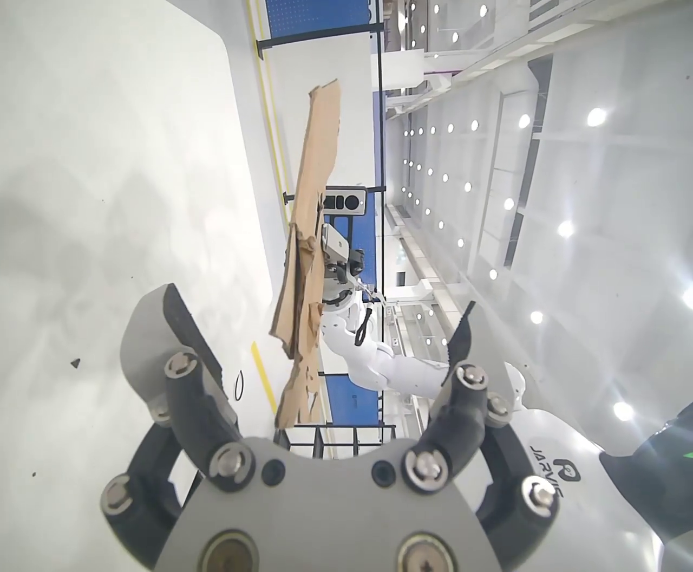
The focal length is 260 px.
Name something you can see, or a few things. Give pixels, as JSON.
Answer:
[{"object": "carton", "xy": [308, 238]}]

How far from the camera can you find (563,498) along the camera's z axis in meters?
0.289

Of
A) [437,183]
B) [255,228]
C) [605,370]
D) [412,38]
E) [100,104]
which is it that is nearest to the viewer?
[100,104]

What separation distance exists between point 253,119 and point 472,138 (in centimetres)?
523.0

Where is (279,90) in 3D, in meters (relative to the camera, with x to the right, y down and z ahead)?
(-0.507, -1.977, 2.481)

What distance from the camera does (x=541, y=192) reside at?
4049 millimetres

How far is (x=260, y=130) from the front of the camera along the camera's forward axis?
2369mm

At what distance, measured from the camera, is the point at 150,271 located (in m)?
0.296

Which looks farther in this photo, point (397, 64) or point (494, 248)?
point (494, 248)

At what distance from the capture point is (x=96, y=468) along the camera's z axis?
0.213 m

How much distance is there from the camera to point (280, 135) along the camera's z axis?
106.14 inches

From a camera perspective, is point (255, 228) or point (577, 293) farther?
point (577, 293)

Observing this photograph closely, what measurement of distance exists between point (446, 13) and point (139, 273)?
727.9 cm

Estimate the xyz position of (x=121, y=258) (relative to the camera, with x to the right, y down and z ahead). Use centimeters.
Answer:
(-21.5, -3.4, 25.7)

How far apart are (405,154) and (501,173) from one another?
302.1 cm

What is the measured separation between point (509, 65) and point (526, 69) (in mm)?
431

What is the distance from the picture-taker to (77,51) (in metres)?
0.197

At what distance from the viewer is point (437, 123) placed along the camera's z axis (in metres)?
6.457
